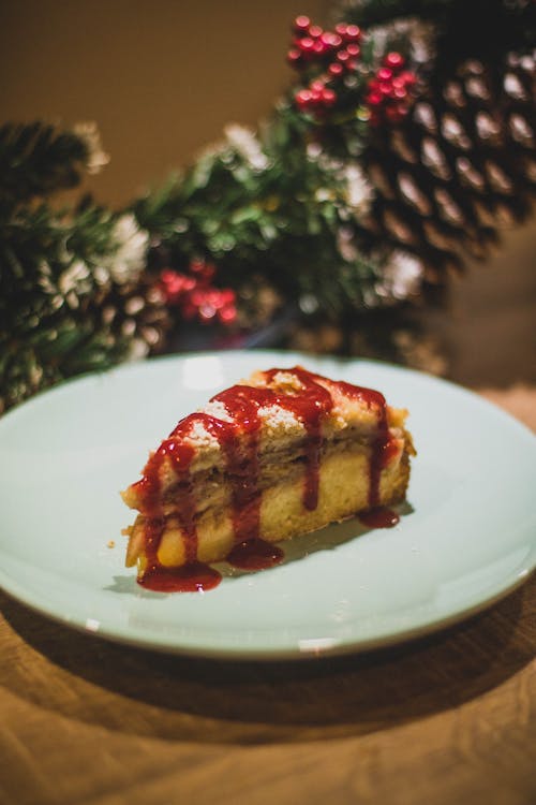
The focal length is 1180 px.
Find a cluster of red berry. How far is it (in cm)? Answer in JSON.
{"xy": [324, 57], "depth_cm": 59.1}
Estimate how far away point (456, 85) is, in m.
0.61
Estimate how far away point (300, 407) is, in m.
0.49
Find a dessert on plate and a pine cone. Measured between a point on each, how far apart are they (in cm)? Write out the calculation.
Dessert on plate: at (264, 473), depth ≈ 49.7 cm
Pine cone: at (134, 315), depth ≈ 61.3 cm
Gap in the image plane ≈ 10.2 cm
Depth gap = 61.3 − 49.7 = 11.6 cm
Distance = √(gap in the image plane² + depth gap²) = √(10.2² + 11.6²) = 15.4 cm
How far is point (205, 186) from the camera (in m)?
0.63
